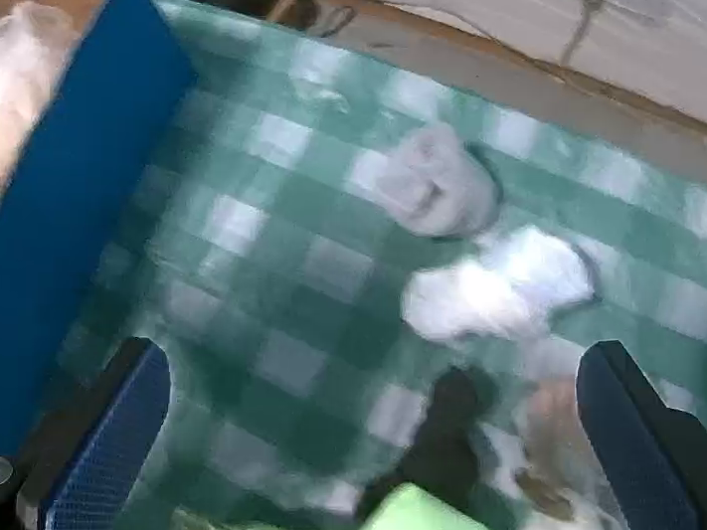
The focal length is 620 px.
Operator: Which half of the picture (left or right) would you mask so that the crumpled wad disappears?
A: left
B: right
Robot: B
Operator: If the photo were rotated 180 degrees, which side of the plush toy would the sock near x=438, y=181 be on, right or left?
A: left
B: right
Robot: B
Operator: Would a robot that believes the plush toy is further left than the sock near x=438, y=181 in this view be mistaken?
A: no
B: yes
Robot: B
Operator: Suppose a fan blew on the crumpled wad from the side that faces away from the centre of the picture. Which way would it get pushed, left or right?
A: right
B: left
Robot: B
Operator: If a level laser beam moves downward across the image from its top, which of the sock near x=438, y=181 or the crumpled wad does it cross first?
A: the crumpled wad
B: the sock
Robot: B
